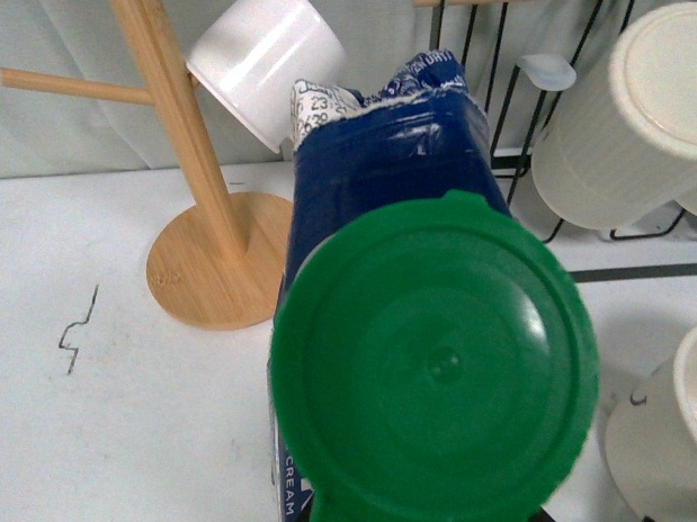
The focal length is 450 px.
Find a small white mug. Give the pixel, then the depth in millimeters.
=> column 264, row 61, 224 millimeters
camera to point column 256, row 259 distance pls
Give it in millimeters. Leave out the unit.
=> 325
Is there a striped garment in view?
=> no
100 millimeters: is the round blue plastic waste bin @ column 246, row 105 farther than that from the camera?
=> not in frame
